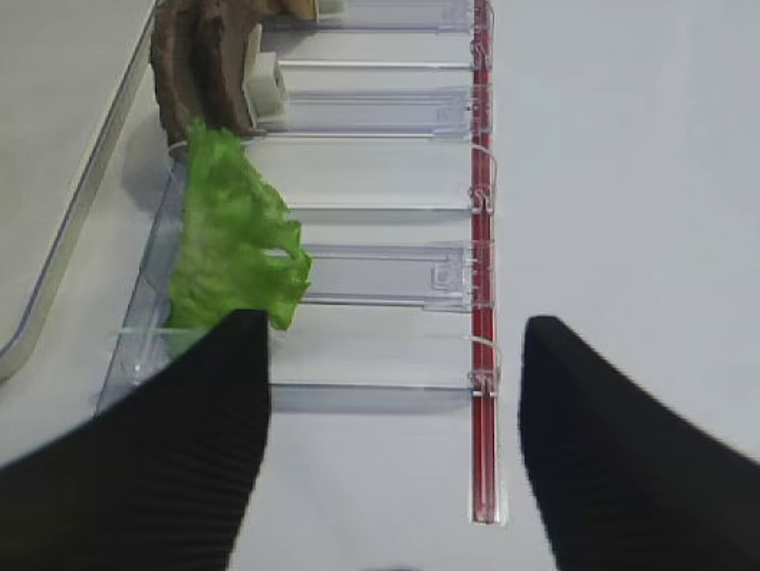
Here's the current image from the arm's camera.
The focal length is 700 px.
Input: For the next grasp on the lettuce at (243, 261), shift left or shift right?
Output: left
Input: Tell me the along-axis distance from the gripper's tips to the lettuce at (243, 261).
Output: 18.2 cm
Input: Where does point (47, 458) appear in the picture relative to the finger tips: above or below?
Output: below
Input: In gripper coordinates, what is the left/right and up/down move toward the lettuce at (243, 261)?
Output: left 7.2 cm, then down 7.3 cm
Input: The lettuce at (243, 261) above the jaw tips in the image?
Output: yes
